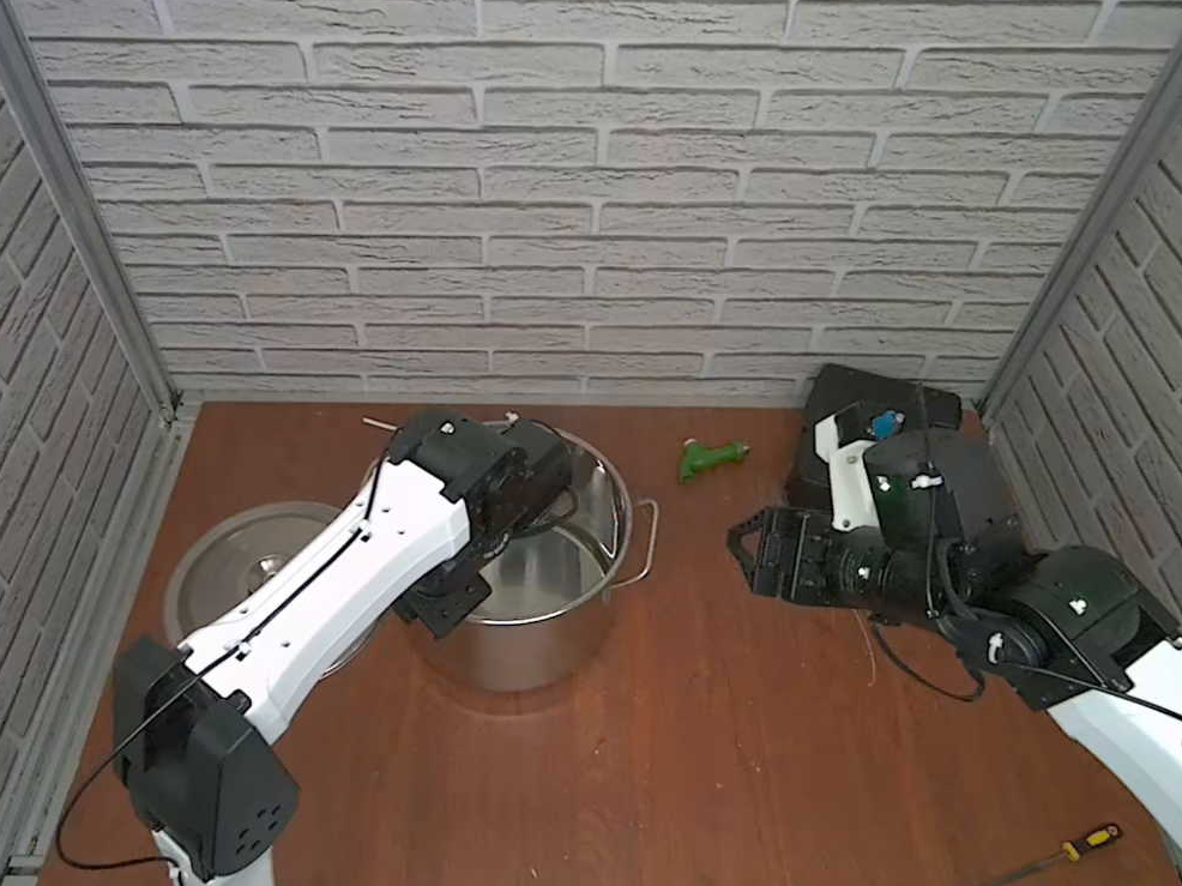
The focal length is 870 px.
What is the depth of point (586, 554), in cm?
107.3
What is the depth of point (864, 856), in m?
0.848
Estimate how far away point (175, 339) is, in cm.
118.7
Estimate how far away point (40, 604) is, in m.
0.975
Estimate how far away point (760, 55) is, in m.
0.898
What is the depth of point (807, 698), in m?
0.957
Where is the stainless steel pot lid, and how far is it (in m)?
(230, 562), 1.034 m
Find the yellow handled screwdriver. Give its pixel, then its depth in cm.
(1068, 854), 84.5 cm
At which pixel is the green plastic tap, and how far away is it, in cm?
(695, 457), 115.5 cm
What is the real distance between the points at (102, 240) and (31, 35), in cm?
22.9
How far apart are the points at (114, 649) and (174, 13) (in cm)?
68.1
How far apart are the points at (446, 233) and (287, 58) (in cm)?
25.9
